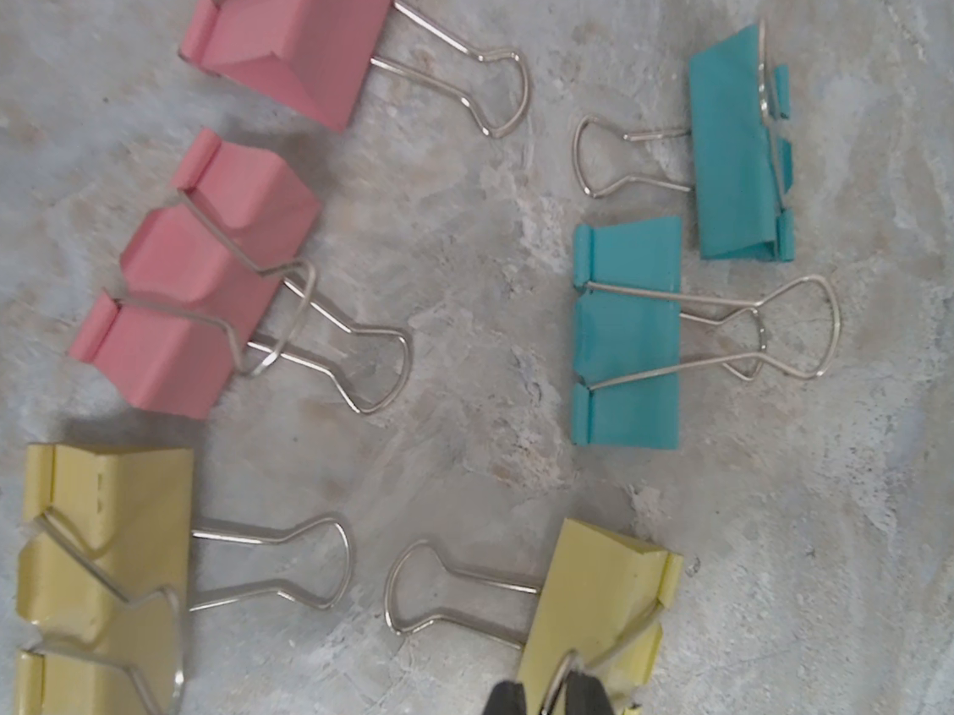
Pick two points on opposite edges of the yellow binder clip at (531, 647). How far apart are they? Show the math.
True size ≈ 6.8 cm
Edge pixels: (383, 603), (647, 682)
Apparent size = √((647 − 383)² + (682 − 603)²) = 276 px
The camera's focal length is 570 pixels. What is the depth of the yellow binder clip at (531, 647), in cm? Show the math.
Depth = focal length × true size ÷ apparent size = 570 × 6.8 ÷ 276 = 14.0 cm
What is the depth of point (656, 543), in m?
0.153
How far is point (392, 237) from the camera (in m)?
0.135
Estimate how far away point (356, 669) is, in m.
0.132
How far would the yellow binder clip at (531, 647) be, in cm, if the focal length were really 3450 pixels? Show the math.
Depth = focal length × true size ÷ apparent size = 3450 × 6.8 ÷ 276 = 85.0 cm
